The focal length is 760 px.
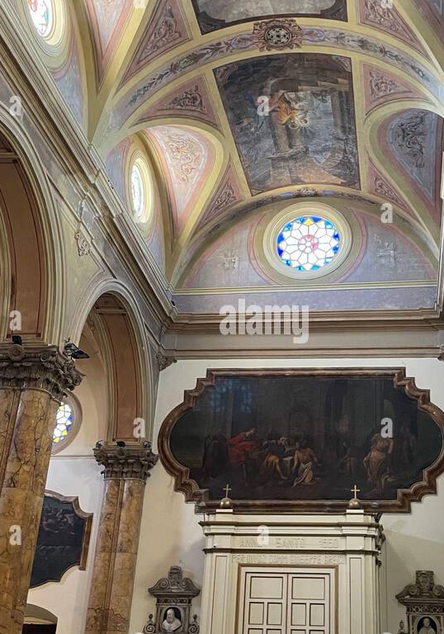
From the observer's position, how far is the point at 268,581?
589 inches

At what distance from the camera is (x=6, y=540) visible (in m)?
11.3

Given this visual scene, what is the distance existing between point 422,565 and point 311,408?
434 centimetres

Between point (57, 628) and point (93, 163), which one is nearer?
point (93, 163)

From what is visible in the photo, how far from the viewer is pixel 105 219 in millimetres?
15005

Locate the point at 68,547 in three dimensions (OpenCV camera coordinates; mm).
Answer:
(-3602, 5446, 17950)

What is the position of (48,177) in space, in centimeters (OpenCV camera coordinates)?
(-282, -226, 1278)

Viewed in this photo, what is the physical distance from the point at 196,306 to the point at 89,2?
8.31 meters

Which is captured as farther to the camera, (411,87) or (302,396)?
(302,396)

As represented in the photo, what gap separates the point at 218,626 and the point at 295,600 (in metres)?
1.59

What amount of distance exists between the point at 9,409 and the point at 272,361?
799 cm

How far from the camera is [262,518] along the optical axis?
1559cm

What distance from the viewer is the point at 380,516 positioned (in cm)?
1627

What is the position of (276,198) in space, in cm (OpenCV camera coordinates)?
(146, -311, 2033)

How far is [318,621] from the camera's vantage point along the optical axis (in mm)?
14457

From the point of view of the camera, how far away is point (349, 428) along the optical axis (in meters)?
17.4

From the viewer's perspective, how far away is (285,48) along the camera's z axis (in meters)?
15.4

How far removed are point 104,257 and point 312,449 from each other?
252 inches

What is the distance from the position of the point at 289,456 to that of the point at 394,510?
265 centimetres

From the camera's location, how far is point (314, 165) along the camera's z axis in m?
19.2
